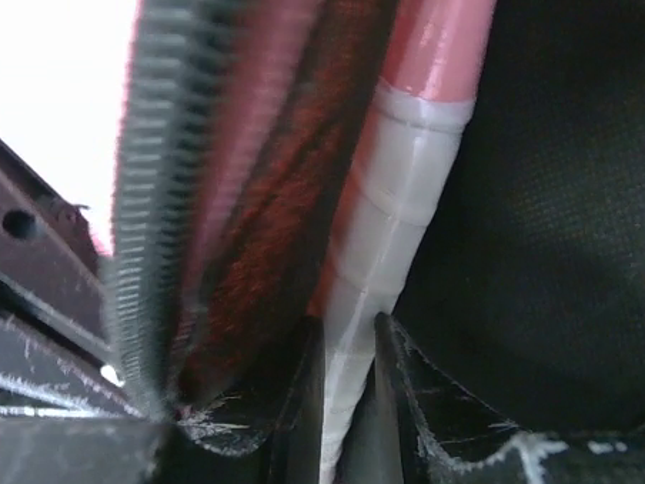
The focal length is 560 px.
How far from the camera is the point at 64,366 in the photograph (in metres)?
0.133

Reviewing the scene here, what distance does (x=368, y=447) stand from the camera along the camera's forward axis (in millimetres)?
186

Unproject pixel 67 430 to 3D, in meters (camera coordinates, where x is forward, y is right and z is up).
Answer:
(0.034, -0.015, -0.011)

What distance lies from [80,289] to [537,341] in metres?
0.108

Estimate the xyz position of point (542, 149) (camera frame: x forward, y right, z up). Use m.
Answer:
(0.102, 0.041, 0.017)

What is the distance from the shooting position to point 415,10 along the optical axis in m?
0.093

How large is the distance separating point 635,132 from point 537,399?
0.062 metres

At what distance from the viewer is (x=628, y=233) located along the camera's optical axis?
3.64 inches

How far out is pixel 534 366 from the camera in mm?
118

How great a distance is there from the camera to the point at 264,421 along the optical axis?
7.8 centimetres

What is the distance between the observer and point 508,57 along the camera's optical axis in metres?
0.102

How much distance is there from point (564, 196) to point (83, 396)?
113 mm

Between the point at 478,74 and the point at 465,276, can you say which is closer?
the point at 478,74

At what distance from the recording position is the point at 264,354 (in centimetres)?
11.9

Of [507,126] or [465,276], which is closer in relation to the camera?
[507,126]

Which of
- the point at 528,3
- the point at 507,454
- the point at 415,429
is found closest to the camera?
the point at 507,454

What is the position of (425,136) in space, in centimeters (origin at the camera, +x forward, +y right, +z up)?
(10.6, 2.0, 2.0)

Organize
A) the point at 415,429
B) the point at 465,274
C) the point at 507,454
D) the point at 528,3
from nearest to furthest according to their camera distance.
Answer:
the point at 507,454
the point at 415,429
the point at 528,3
the point at 465,274

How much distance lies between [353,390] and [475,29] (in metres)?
0.101

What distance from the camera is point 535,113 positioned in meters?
0.101

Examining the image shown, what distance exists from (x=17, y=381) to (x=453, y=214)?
0.106 metres

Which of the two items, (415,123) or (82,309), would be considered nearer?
(415,123)
